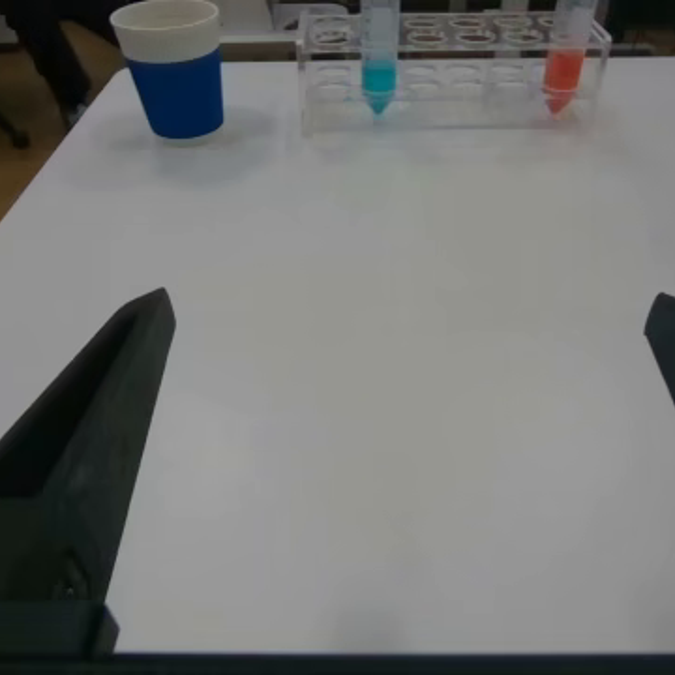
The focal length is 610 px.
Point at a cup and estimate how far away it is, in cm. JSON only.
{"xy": [167, 29], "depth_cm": 41.8}
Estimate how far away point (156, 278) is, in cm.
36.5
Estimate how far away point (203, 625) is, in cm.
22.0
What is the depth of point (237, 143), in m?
0.489
